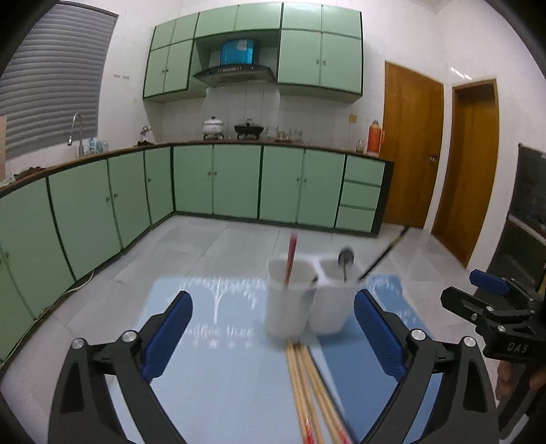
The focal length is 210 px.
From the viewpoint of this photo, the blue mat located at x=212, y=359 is 11 inches away.
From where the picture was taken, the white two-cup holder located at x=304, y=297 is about 11 inches away.
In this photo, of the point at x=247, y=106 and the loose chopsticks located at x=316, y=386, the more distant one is the point at x=247, y=106.
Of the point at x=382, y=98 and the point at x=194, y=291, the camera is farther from the point at x=382, y=98.
